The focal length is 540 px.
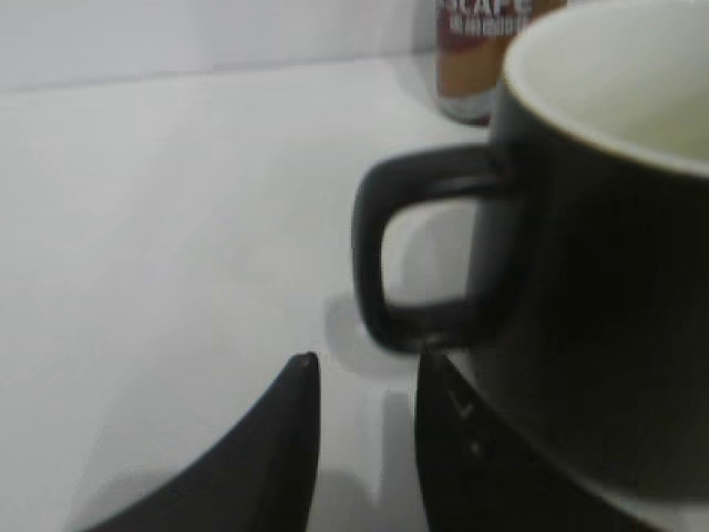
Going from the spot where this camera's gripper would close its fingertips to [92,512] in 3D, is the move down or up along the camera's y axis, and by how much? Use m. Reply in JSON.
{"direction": "down", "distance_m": 0.030}

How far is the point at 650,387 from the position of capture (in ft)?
0.309

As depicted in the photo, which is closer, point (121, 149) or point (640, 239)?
point (640, 239)

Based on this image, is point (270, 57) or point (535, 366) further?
point (270, 57)

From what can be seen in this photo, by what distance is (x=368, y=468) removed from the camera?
5.10 inches

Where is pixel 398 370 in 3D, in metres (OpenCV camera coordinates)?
(0.012, 0.034, 0.151)

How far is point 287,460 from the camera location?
79 mm

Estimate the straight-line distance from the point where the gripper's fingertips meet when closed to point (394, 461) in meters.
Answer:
0.023

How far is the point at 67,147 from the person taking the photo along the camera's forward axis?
283mm

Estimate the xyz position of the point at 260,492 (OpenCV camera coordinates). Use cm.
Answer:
(-1.2, 3.1, 6.8)

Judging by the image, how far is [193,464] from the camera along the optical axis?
7.6cm

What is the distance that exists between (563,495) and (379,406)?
0.255ft

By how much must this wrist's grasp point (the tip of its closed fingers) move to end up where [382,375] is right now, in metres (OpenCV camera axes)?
(0.005, 0.003, 0.030)

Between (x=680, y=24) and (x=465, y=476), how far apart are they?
0.114 meters

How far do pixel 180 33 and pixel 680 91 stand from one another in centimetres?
28.7

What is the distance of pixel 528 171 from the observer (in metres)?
0.093

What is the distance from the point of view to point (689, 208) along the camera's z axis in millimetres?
74

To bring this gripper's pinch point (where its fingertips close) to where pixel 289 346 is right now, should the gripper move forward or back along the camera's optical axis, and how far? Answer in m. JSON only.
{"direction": "forward", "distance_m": 0.041}

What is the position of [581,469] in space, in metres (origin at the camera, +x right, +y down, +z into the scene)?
(0.049, 0.048, 0.120)

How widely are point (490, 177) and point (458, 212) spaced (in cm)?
10.9

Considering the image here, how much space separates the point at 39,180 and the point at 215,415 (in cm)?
17.6

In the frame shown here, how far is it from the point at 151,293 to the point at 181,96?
0.567 feet

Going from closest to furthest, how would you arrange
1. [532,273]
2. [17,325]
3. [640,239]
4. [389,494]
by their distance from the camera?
[640,239] → [532,273] → [389,494] → [17,325]

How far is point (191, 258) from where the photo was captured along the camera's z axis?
20.0 cm

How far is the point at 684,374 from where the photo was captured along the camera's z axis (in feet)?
0.294

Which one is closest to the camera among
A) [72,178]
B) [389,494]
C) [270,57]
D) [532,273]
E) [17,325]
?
[532,273]

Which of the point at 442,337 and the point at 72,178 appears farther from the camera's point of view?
the point at 72,178
